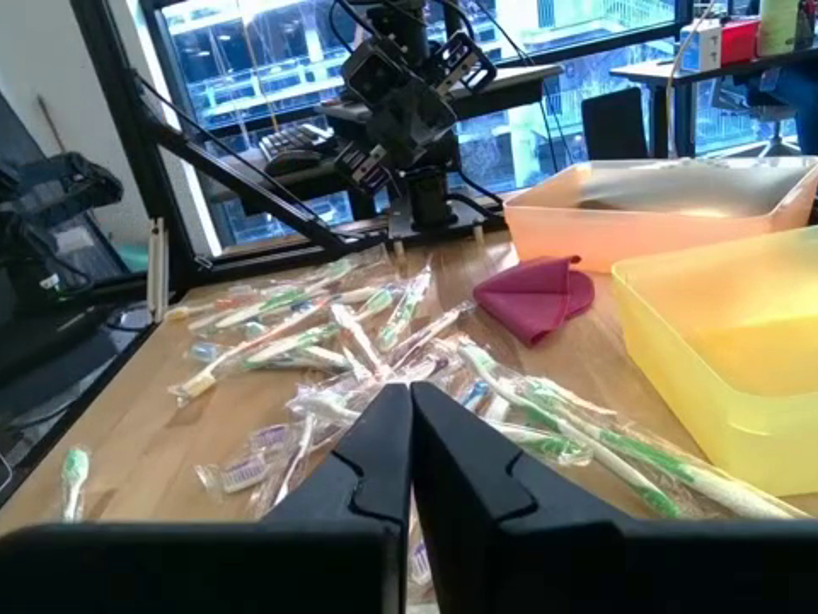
How far into the scene is the yellow bin @ (759,316), counting from the camera? Use mm. Roughly is fine. Leave out the unit.
Answer:
408
Is the magenta cloth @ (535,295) less than 220 mm away from the gripper tips or not? Return a boolean.
Answer:
false
For the yellow bin @ (759,316), what's the left/right correction for the gripper? Use mm. Roughly is fine. Leave out the unit. Use signs: + is right.
Answer:
+284
